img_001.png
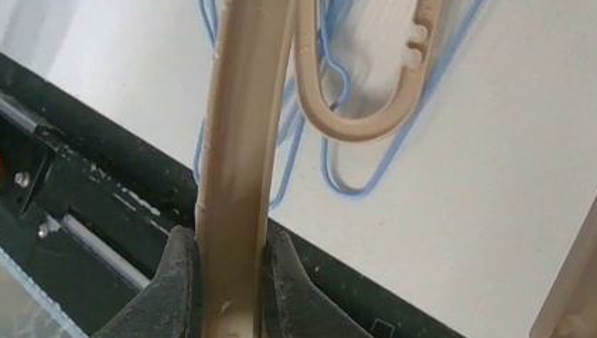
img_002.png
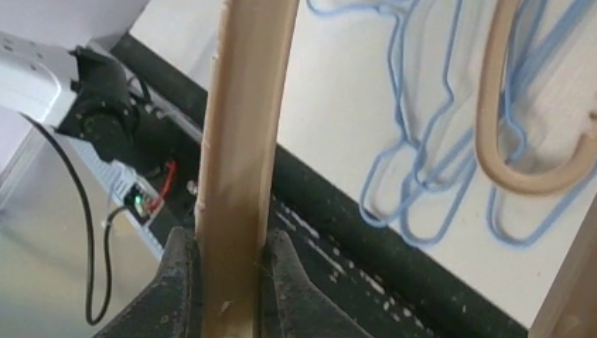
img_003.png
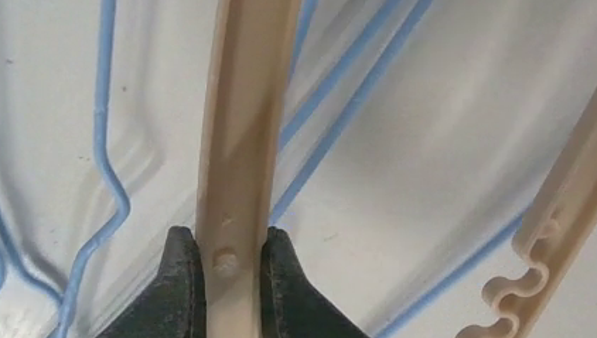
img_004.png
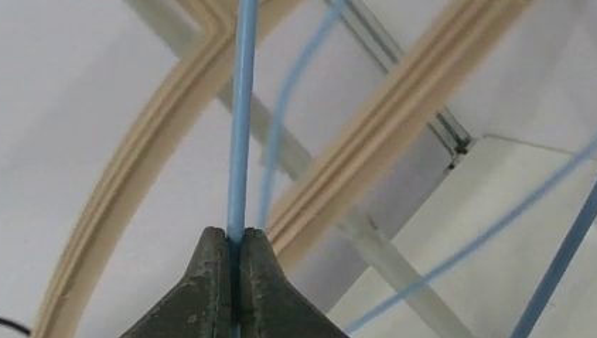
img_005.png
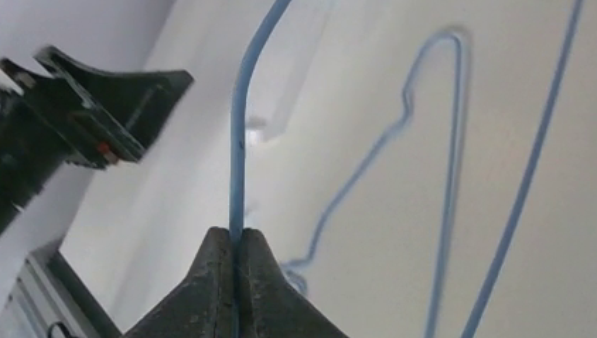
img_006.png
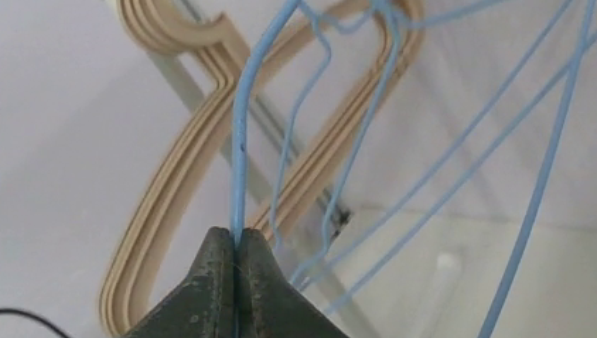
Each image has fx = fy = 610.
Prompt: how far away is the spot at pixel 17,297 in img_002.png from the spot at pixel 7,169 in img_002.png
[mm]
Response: 223 mm

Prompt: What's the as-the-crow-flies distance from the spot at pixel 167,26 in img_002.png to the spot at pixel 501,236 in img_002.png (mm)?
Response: 525 mm

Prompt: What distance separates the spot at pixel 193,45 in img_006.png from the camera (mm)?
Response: 459 mm

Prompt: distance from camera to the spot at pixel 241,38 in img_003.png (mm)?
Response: 120 mm

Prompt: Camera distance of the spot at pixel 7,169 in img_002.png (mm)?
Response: 883 mm

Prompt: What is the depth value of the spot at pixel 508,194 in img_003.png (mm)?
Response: 212 mm

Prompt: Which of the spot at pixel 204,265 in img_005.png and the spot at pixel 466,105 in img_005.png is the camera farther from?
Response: the spot at pixel 466,105 in img_005.png

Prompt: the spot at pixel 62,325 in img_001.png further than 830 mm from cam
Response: no

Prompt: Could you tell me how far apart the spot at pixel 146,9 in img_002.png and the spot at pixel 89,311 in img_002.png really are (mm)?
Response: 421 mm

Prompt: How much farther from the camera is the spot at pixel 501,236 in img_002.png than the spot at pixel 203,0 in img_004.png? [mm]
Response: 132 mm

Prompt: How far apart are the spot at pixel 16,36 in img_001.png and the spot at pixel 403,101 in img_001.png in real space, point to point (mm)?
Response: 423 mm

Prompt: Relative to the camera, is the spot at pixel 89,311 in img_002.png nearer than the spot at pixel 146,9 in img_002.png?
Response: yes

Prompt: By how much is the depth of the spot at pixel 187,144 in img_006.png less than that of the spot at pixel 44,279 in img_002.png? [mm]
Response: 279 mm

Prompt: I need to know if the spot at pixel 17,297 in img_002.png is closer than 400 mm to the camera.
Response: no

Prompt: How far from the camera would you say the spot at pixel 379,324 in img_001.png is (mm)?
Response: 368 mm

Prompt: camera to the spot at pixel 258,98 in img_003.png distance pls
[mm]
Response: 122 mm

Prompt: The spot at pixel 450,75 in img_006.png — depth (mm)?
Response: 732 mm

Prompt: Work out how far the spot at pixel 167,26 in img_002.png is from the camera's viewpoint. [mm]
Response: 786 mm

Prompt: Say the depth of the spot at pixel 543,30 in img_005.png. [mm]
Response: 425 mm

